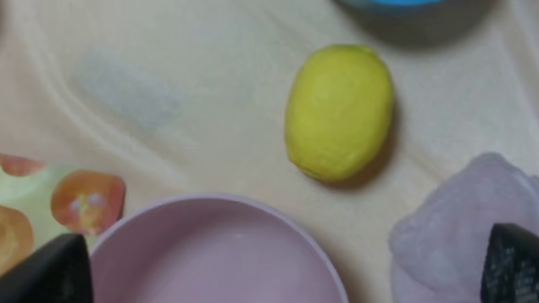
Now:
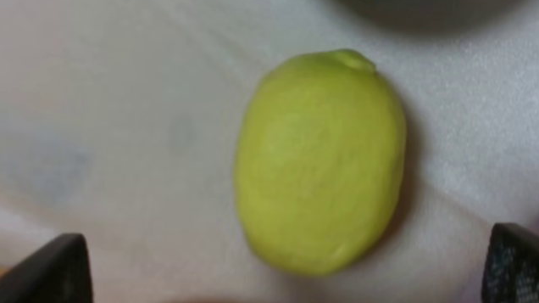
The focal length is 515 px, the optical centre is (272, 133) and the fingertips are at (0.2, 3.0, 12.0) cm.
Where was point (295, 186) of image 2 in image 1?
[329, 112]
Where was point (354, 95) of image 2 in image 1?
[368, 65]
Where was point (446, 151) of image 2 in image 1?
[415, 121]
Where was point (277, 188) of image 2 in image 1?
[318, 113]
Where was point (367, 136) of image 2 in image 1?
[373, 87]
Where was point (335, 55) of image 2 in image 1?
[356, 45]
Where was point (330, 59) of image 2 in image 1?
[353, 47]
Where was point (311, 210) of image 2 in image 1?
[337, 127]
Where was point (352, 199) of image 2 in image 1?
[361, 123]
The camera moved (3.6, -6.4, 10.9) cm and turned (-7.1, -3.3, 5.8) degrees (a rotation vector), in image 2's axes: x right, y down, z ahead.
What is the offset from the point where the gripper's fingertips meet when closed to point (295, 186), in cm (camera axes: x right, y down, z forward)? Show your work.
Match in image 1: (329, 112)
Lens distortion: small
With the camera's turn undone = (329, 112) rotated by (7.1, 3.3, -5.8) degrees = (354, 40)
Shift in y = 40 − 186 = -146 px
Pixels from centre = 40 − 133 = -93 px
Depth = (focal length × move down − pixels from centre × move ahead) ÷ shift = (515 × (-6.4) − (-93) × 10.9) ÷ (-146) = (-3296 − (-1013.7)) ÷ (-146) = -2282.3 ÷ (-146) = 15.6 cm
Right of the camera = (x − centre x) × depth ÷ focal length = (295 − 272) × 15.6 ÷ 515 = 0.7 cm
Down from the camera = (y − centre y) × depth ÷ focal length = (186 − 133) × 15.6 ÷ 515 = 1.6 cm
From the fingertips = (right, down, depth) − fingertips = (0.7, 1.6, 15.6) − (0.2, 3.0, 12.0) = (0.5, -1.4, 3.6) cm
Between the fingers? no
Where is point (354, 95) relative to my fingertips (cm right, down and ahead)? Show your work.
Match in image 1: (368, 65)
Lens distortion: small
With the camera's turn undone = (368, 65) rotated by (7.1, 3.3, -5.8) degrees = (391, -14)
Shift in y = -14 − 95 = -109 px
Pixels from centre = -14 − 133 = -147 px
Depth = (focal length × move down − pixels from centre × move ahead) ÷ shift = (515 × (-6.4) − (-147) × 10.9) ÷ (-109) = (-3296 − (-1602.3)) ÷ (-109) = -1693.7 ÷ (-109) = 15.5 cm
Right of the camera = (x − centre x) × depth ÷ focal length = (354 − 272) × 15.5 ÷ 515 = 2.5 cm
Down from the camera = (y − centre y) × depth ÷ focal length = (95 − 133) × 15.5 ÷ 515 = -1.1 cm
From the fingertips = (right, down, depth) − fingertips = (2.5, -1.1, 15.5) − (0.2, 3.0, 12.0) = (2.3, -4.1, 3.5) cm
Between the fingers? no
